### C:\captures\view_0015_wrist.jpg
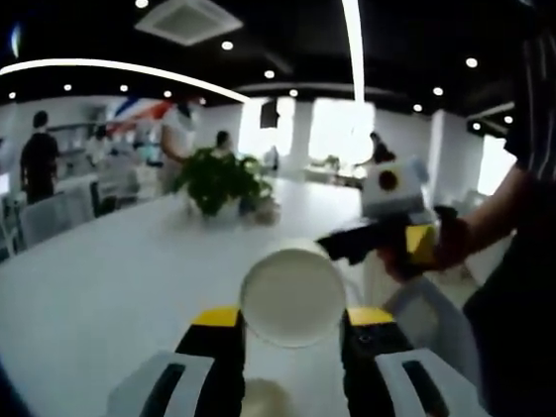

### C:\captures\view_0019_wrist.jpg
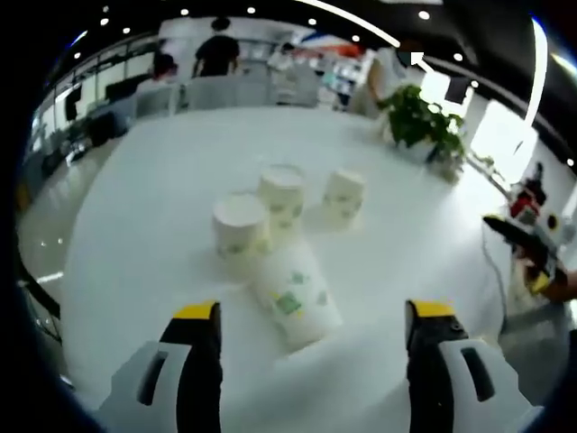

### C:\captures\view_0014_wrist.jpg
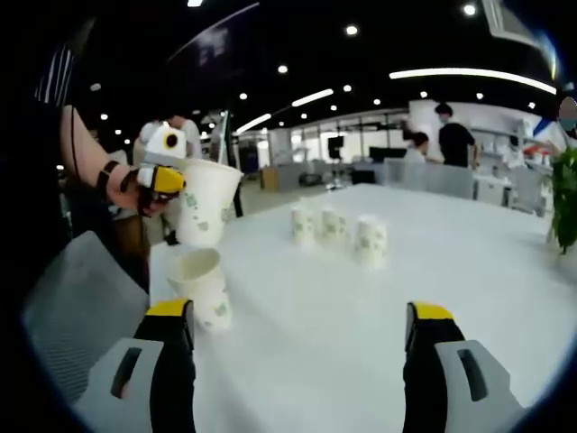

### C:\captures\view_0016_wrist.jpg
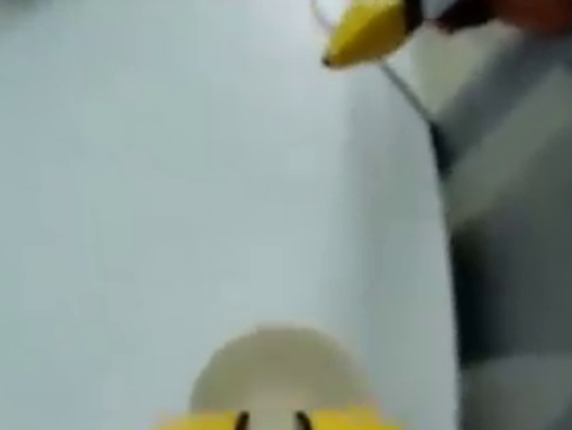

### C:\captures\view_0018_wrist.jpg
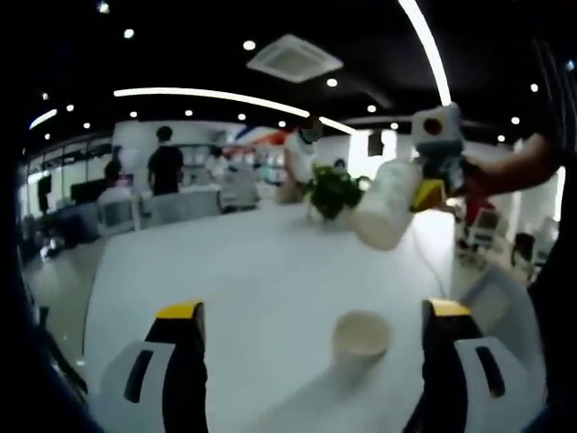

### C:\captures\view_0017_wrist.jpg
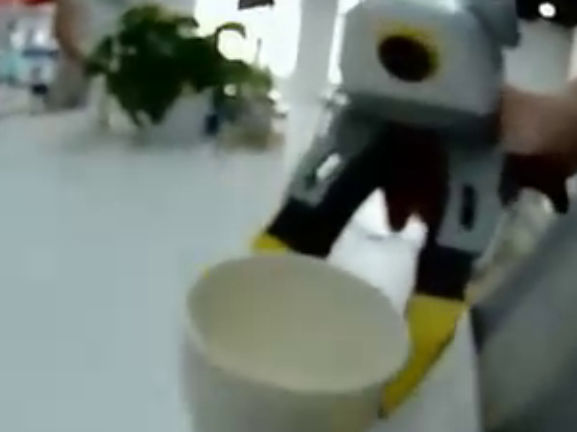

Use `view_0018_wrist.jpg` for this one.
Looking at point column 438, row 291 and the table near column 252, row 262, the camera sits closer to point column 438, row 291.
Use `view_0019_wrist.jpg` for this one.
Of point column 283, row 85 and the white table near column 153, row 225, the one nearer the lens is the white table near column 153, row 225.
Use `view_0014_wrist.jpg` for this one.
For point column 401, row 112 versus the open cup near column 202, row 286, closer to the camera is the open cup near column 202, row 286.
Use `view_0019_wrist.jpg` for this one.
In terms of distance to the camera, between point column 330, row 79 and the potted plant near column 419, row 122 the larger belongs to point column 330, row 79.
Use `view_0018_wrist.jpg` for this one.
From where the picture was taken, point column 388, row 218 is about 6 inches away.
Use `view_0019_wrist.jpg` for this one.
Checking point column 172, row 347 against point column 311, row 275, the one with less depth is point column 172, row 347.
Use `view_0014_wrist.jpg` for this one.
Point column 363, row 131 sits 202 inches from the camera.
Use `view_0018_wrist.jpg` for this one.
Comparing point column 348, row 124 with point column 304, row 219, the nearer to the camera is point column 304, row 219.
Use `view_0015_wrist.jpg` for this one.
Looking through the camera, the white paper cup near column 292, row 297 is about 4 inches away.
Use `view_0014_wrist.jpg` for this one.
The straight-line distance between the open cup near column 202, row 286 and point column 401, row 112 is 234 inches.
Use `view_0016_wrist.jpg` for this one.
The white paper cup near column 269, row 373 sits 6 inches from the camera.
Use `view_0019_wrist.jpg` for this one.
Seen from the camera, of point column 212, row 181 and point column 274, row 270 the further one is point column 212, row 181.
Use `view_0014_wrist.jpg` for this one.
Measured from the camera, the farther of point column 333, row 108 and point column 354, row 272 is point column 333, row 108.
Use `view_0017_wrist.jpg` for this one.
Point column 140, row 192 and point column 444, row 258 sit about 18 inches from each other.
